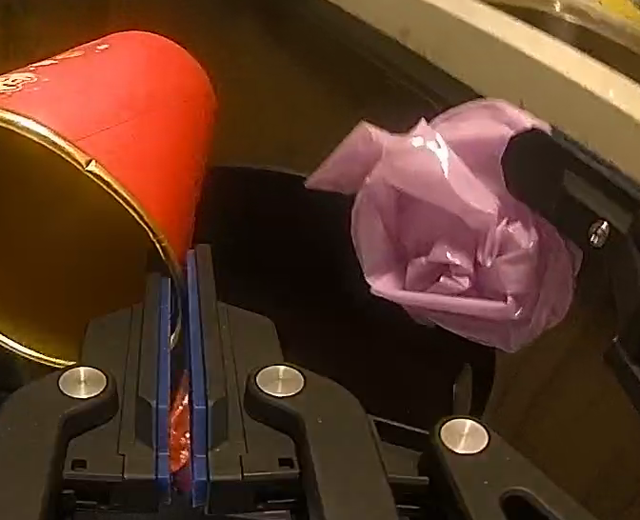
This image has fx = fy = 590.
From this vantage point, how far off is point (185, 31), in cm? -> I'd say 72.4 centimeters.
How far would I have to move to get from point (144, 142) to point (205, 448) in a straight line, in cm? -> About 6.9 centimeters, straight-line.
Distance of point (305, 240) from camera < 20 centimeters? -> no
